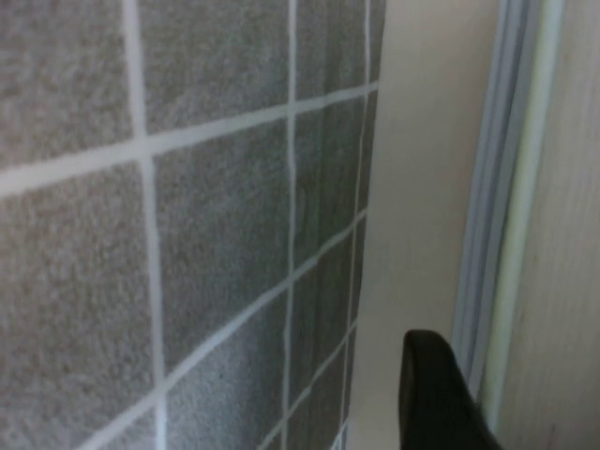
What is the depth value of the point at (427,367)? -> 9.4 cm.
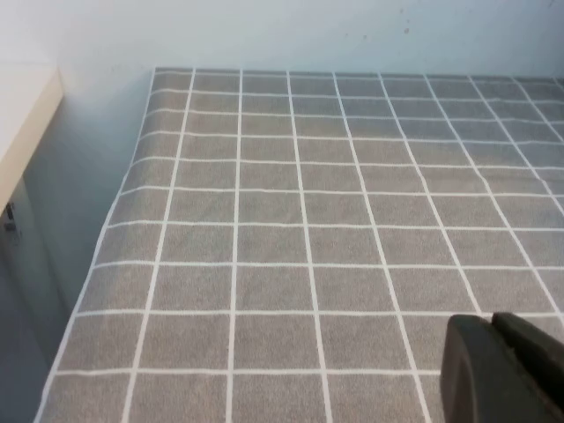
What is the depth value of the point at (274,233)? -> 38.0 cm.
